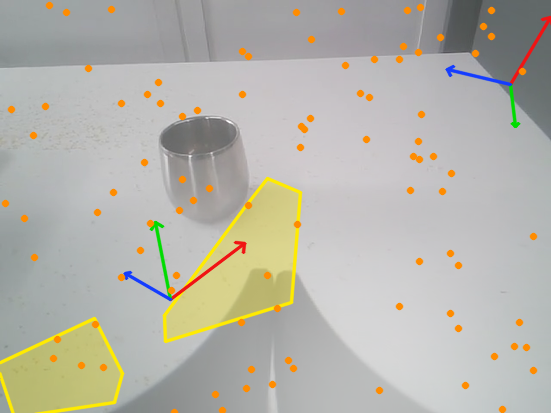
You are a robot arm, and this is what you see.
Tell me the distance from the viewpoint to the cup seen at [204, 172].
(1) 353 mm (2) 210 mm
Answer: (1) 353 mm
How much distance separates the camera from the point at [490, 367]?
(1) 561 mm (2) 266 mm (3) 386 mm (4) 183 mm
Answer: (2) 266 mm
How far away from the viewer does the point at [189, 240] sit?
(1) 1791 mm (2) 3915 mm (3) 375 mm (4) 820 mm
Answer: (3) 375 mm
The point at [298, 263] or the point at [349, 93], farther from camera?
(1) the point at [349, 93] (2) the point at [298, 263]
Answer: (1) the point at [349, 93]
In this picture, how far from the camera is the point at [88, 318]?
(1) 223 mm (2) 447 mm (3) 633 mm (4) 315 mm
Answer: (4) 315 mm
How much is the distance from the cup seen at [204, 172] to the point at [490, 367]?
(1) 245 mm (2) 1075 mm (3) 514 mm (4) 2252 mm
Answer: (1) 245 mm
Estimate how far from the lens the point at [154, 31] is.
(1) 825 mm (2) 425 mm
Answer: (1) 825 mm
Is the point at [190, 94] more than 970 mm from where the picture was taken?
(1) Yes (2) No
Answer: (2) No
